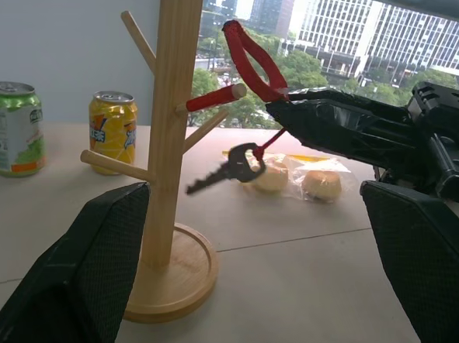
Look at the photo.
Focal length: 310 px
what's the real distance pixel (109,202) to pixel (15,125)
I need it in centimetres. Reply in plain English.
Roughly 39.3 centimeters in a straight line.
Estimate how far from the lens pixel (109,202) is. I need it in centimetres. Reply in plain English.
7.5 centimeters, roughly.
Can you tell if pixel (397,197) is more than 20 centimeters away from the camera?
no
